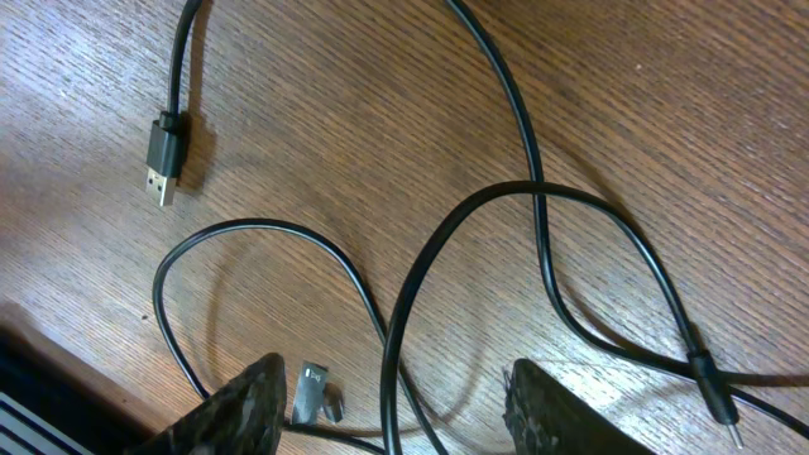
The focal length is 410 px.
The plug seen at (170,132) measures 13 millimetres across.
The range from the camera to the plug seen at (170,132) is 147 millimetres.
